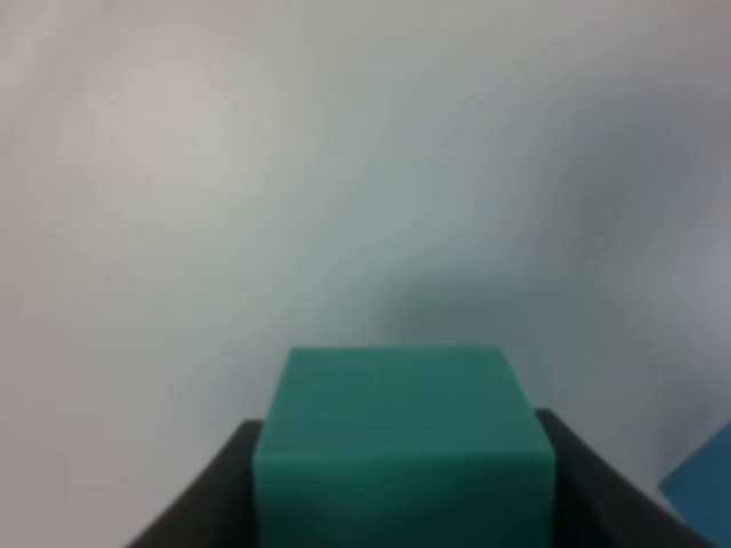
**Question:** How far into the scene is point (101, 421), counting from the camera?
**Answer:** roughly 0.197 m

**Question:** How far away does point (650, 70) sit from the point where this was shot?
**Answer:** roughly 0.186 m

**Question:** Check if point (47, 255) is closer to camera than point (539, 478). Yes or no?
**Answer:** no

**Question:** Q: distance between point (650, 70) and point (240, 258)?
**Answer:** roughly 0.122 m

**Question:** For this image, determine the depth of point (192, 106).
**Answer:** roughly 0.184 m

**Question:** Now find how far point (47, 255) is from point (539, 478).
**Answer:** roughly 0.146 m

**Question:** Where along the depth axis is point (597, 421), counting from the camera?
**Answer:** roughly 0.203 m

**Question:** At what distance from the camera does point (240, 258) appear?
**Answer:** roughly 0.191 m

